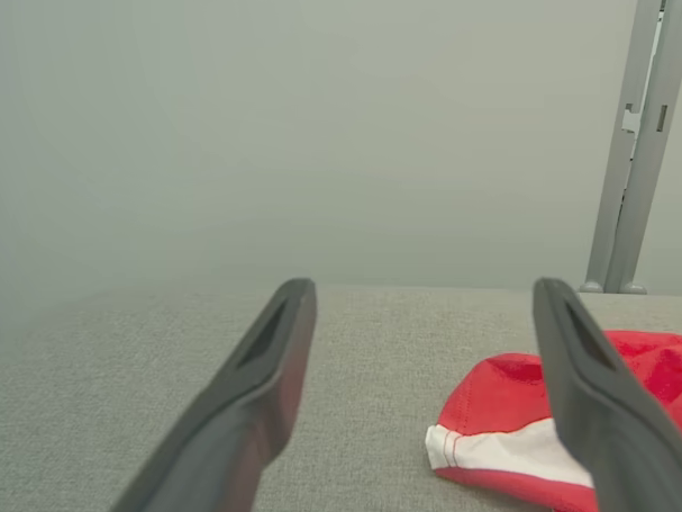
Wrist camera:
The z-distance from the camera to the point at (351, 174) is seventy-six centimetres.
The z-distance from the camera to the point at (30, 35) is seventy-three centimetres.
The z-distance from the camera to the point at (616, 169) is seventy-two centimetres.
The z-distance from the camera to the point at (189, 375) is thirty-eight centimetres.
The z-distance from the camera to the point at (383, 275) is eighty-two centimetres.
